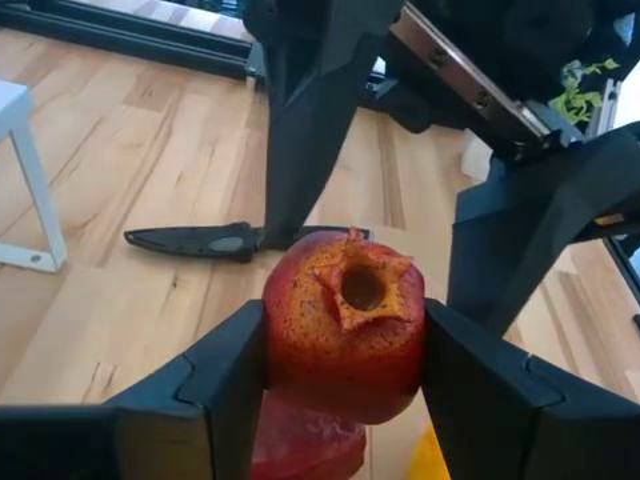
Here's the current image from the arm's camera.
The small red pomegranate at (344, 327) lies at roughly 3.4 inches from the camera.
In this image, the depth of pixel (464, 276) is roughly 5.3 inches.
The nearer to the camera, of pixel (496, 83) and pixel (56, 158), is pixel (496, 83).
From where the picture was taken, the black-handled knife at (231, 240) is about 13.2 inches away.
